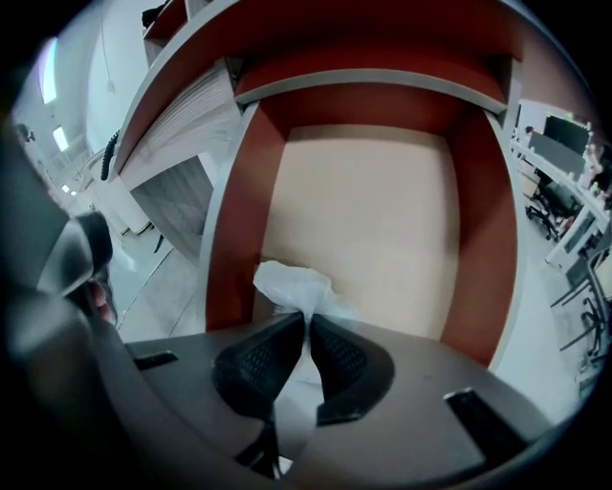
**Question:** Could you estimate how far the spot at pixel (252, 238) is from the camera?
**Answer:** The depth is 0.121 m.

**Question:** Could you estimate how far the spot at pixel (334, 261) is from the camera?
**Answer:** The depth is 0.119 m.

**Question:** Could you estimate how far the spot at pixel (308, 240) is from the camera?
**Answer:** The depth is 0.126 m.

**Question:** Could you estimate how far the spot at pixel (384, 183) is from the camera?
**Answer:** The depth is 0.116 m.

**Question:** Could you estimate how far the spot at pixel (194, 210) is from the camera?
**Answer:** The depth is 0.603 m.

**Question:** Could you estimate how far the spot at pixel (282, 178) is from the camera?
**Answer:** The depth is 0.140 m.

